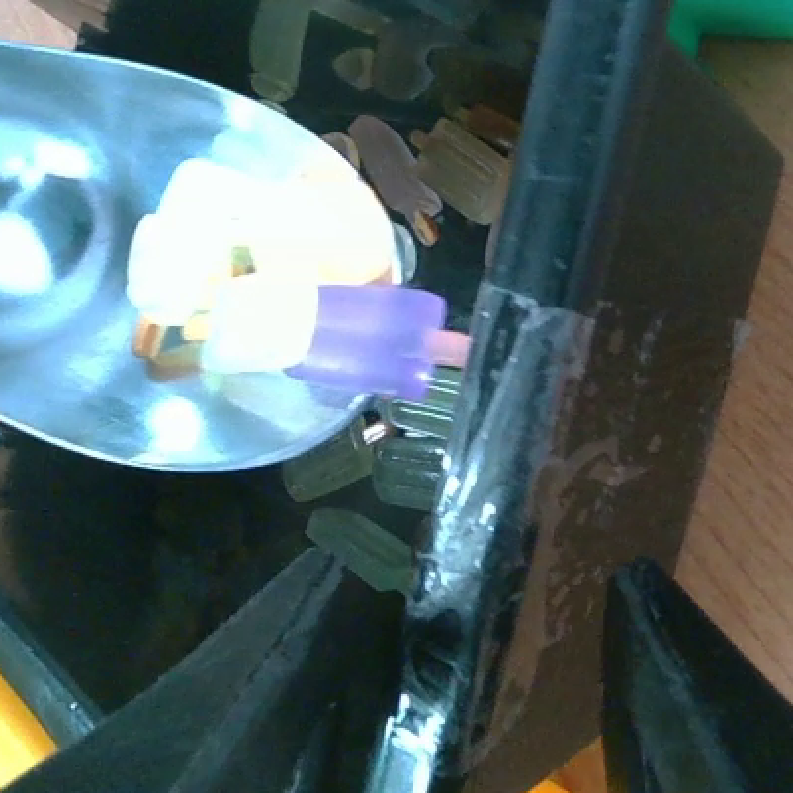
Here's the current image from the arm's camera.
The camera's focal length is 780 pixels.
Q: Right or left: which way to slide the gripper toward the scoop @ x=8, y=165?
a) right
b) left
A: b) left
Q: In the gripper's own coordinates, how far up or down is the scoop from its approach axis?
a) 38 millimeters up
b) 38 millimeters down
A: a) 38 millimeters up
Q: How far to go forward till I'm level with the scoop?
a) 248 millimeters
b) 64 millimeters
c) 32 millimeters
d) 126 millimeters
A: b) 64 millimeters
